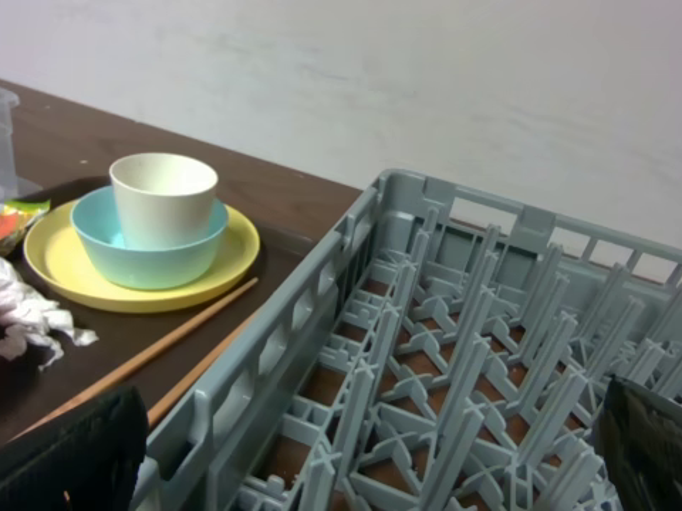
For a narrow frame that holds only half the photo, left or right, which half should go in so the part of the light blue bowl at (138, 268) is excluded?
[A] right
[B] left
A
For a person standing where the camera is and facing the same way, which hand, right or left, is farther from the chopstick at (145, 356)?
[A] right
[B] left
A
